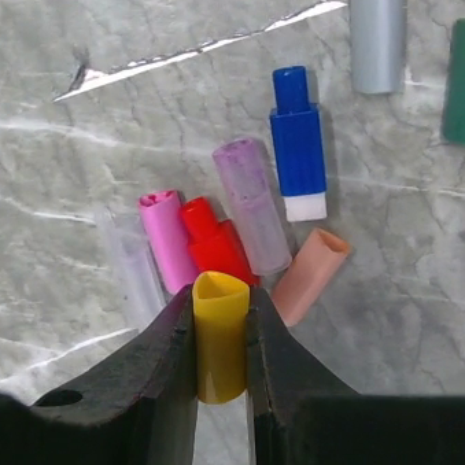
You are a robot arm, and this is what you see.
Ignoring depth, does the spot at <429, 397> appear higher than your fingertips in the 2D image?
no
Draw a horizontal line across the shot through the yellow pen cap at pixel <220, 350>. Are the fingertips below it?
no
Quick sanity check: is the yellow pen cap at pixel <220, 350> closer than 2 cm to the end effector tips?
no
